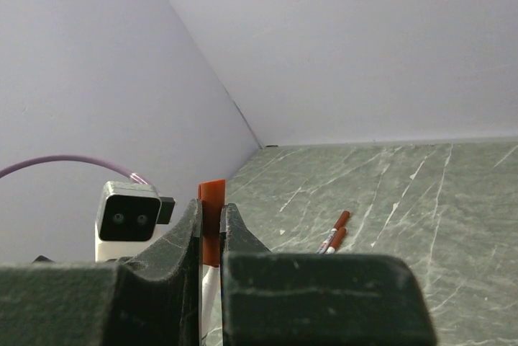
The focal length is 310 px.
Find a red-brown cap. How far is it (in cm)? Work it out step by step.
Pixel: (211, 192)
Endpoints: (211, 181), (211, 266)
Size in the image = 266 − 181 = 85 px
Actual size ≈ 3.7 cm
Depth = focal length × actual size ÷ size in the image = 310 × 3.7 ÷ 85 = 13.5 cm
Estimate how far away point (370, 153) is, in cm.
65.6
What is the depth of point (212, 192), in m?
0.142
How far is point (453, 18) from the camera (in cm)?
44.8
